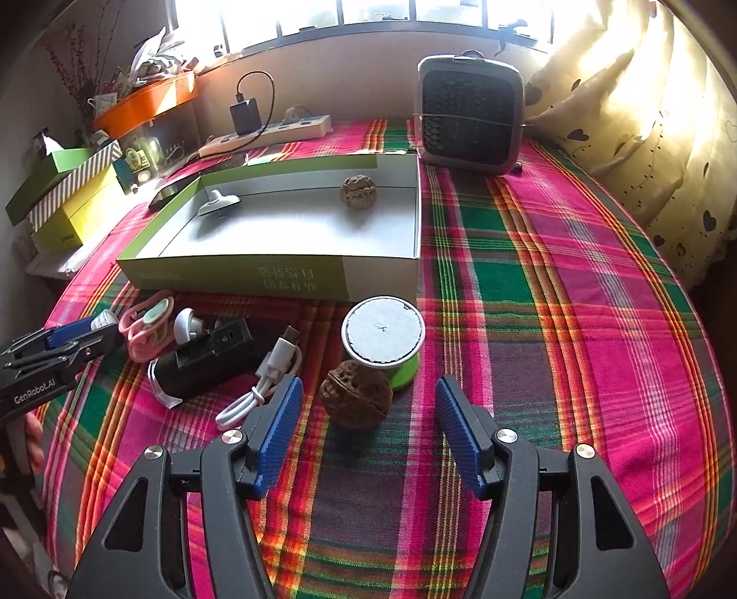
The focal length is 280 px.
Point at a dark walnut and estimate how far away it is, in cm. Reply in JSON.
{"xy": [354, 391], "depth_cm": 10.5}
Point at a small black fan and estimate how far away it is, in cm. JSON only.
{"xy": [469, 104], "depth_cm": 21.1}
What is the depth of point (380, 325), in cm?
11.4
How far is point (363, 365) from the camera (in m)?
0.105
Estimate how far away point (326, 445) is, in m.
0.113
